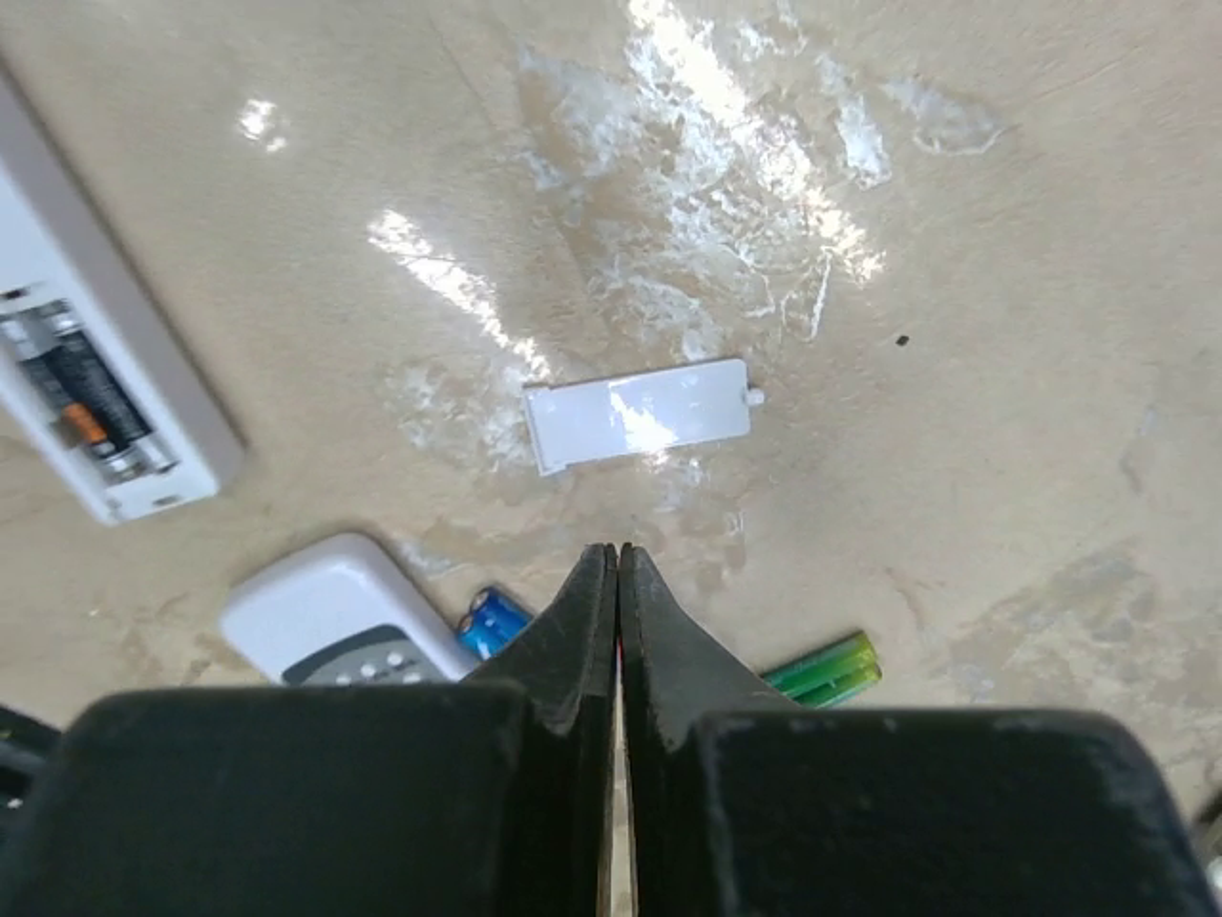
Prompt: What length does the thin white plate at <646, 411> have?
Response: 6.2 centimeters

Prompt: Depth of the slim white plastic remote control at <333, 616> from the viewer?
Response: 22.1 centimeters

Prompt: Checking: how far is the thin white plate at <646, 411> from my camera right now?
Response: 21.2 centimeters

